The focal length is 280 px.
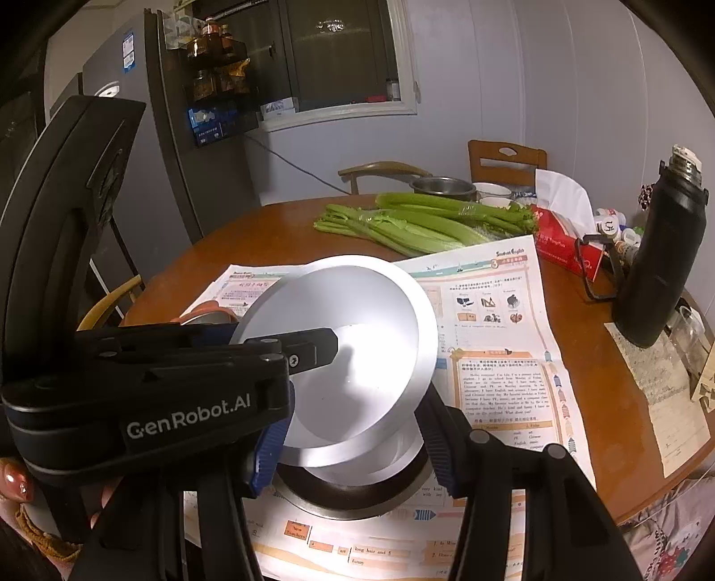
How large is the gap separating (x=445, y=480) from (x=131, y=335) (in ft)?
0.46

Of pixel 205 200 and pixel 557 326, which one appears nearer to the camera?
pixel 557 326

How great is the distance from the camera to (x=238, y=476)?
6.3cm

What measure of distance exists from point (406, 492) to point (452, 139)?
4.929 feet

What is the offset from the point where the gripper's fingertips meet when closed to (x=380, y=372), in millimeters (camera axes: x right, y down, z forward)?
(13, -3, 20)

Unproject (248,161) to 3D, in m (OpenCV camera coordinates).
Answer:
(-0.601, -0.856, 1.299)

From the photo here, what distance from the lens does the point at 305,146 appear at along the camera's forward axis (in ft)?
4.11

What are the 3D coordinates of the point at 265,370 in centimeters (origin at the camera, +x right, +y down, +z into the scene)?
(-2.3, 1.5, 6.6)

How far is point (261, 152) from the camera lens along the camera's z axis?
1.27 meters

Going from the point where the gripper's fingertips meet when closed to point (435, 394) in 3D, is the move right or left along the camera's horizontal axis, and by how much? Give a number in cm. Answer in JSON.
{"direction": "right", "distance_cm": 2.9}

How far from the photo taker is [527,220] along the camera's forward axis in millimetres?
334

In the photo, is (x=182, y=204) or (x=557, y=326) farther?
(x=182, y=204)

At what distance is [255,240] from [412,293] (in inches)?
22.21

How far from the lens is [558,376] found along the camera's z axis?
24.3 centimetres

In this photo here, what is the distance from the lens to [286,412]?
72 mm

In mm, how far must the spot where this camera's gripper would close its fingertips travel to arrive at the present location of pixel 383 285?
53

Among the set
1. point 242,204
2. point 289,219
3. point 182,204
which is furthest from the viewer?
point 242,204

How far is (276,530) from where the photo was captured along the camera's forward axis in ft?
0.55

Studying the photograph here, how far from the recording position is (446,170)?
1.27 metres

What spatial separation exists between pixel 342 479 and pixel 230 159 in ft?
4.70

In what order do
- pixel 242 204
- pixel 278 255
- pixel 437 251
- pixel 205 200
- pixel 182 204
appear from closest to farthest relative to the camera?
pixel 437 251
pixel 278 255
pixel 182 204
pixel 205 200
pixel 242 204

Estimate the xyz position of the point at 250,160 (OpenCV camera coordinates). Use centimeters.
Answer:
(-59.2, -85.9, 129.7)

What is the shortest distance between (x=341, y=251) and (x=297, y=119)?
113.1 centimetres

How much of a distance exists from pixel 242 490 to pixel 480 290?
1.244ft

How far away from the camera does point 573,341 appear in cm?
27.8

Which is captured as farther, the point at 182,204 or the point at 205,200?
the point at 205,200

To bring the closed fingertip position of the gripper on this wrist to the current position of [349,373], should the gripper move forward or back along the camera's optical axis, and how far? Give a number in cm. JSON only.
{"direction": "forward", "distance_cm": 2.6}
